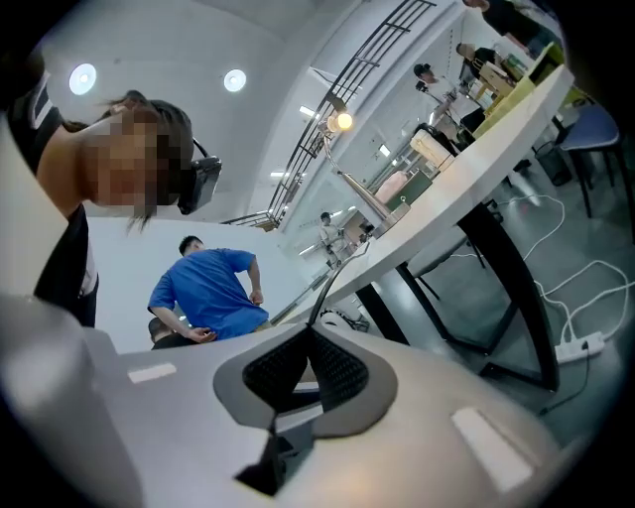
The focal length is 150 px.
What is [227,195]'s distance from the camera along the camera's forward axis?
5.645 meters

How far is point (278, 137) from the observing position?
4.649m

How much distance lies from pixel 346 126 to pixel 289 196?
463.6 cm

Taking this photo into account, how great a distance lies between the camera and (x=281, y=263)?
236.3 cm

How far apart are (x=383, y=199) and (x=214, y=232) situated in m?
2.264

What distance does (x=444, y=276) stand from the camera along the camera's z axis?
3.583 ft

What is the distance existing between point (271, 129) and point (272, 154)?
59.82 inches

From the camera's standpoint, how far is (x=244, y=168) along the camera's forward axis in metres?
4.822

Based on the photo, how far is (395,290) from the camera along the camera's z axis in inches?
69.06

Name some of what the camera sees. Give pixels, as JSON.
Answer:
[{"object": "black legs", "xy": [523, 289]}, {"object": "power strip", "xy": [576, 347]}, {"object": "blue shirt", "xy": [214, 289]}]

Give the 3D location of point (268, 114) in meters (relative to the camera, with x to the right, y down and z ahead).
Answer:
(-1.282, -3.958, 3.367)

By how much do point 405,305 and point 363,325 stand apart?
49.9 cm

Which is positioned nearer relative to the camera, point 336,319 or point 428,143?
point 428,143

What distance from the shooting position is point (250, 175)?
5.034 meters

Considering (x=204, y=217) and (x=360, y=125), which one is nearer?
(x=360, y=125)

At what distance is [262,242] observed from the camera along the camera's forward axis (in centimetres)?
241.6

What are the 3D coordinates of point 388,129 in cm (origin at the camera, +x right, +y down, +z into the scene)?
(197.2, -318.6, 305.0)

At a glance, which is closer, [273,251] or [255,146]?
[273,251]
